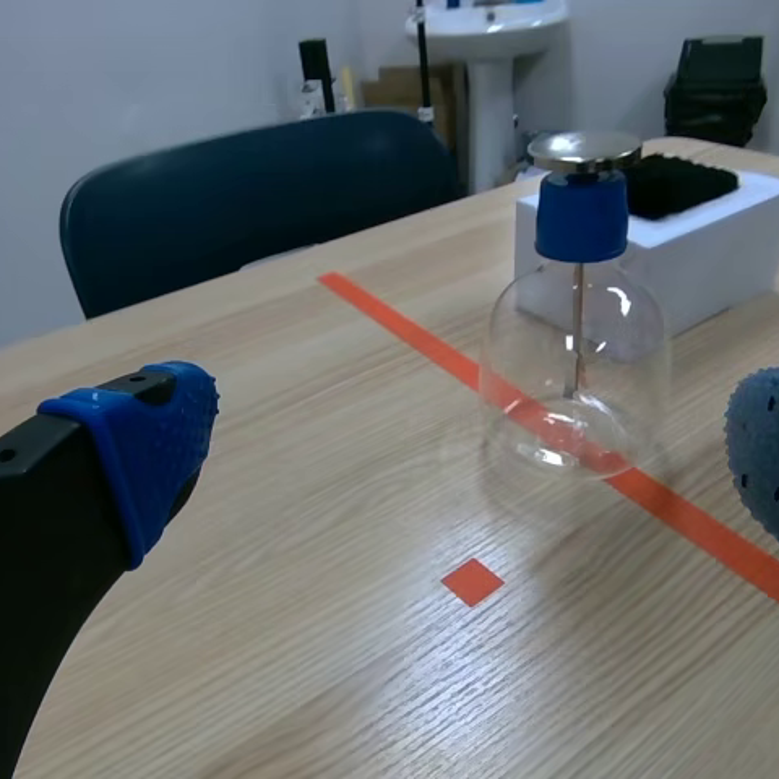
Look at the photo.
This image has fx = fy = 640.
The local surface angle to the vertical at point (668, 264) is 1°.
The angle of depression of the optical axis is 34°.
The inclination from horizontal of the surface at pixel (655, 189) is 11°.
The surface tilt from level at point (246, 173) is 52°.
